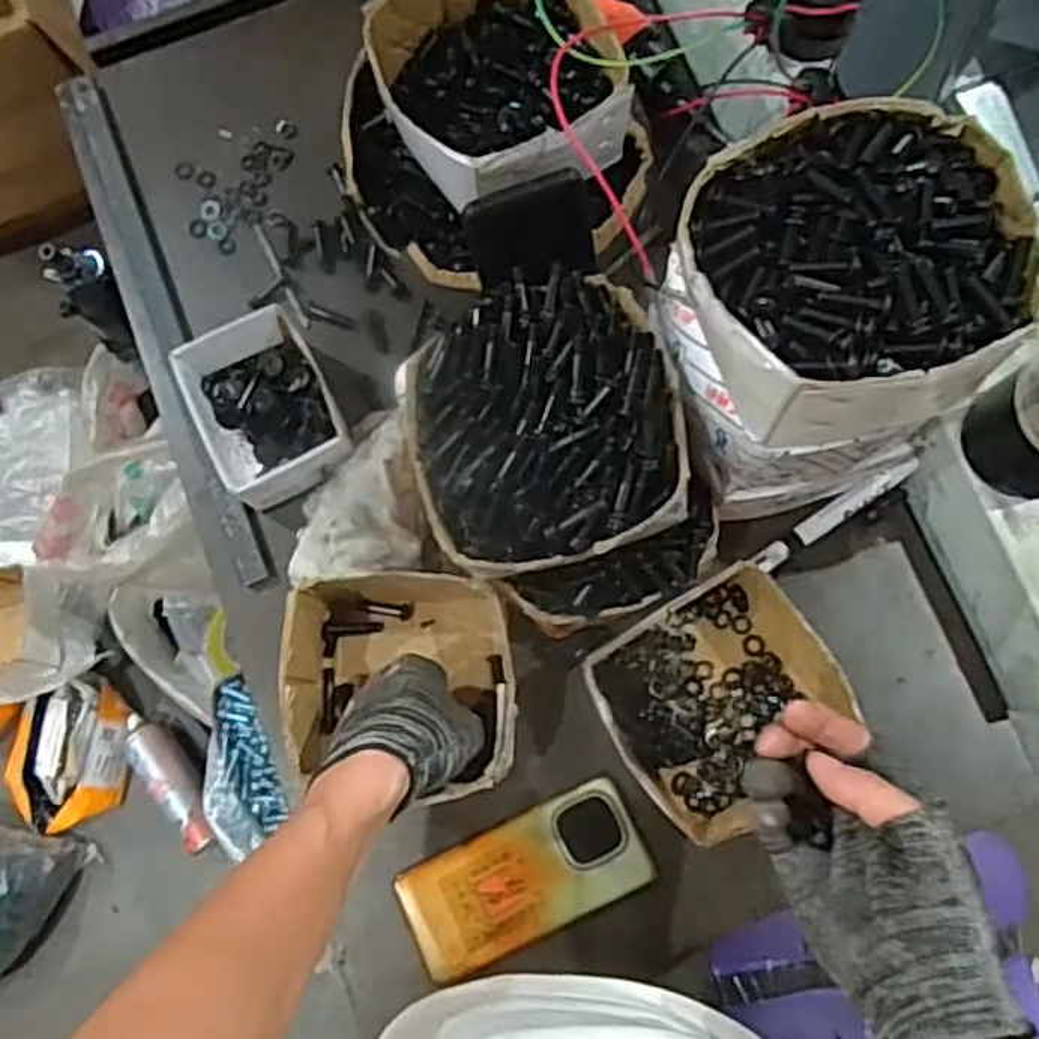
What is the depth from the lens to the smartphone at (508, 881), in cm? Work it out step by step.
Edges: (411, 934), (634, 827)
Real span across the view ≈ 16.6 cm
Apparent span = sqrt((634 - 411)^2 + (934 - 827)^2) = 247 px
Focal length ≈ 910 px
Depth = focal length * real span / apparent span = 910 * 16.6 / 247 = 61.2 cm
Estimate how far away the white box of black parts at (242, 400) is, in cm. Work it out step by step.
Edges: (222, 326), (304, 494)
Real span across the view ≈ 13.6 cm
Apparent span = sqrt((304 - 222)^2 + (494 - 326)^2) = 187 px
Depth = focal length * real span / apparent span = 910 * 13.6 / 187 = 66.2 cm
